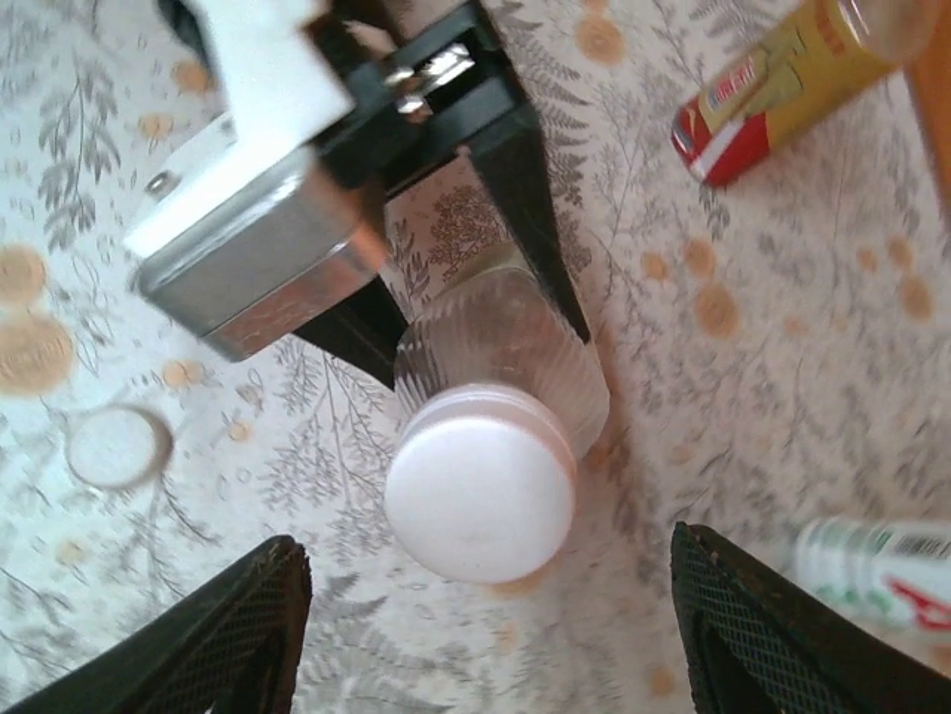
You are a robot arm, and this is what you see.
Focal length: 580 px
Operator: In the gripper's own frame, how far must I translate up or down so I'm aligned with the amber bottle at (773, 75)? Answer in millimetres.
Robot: up 70 millimetres
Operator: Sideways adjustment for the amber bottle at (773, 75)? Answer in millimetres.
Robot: right 169 millimetres
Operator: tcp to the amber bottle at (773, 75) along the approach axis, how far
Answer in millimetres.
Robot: 303 millimetres
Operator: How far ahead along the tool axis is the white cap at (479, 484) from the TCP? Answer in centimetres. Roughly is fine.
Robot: 2 centimetres
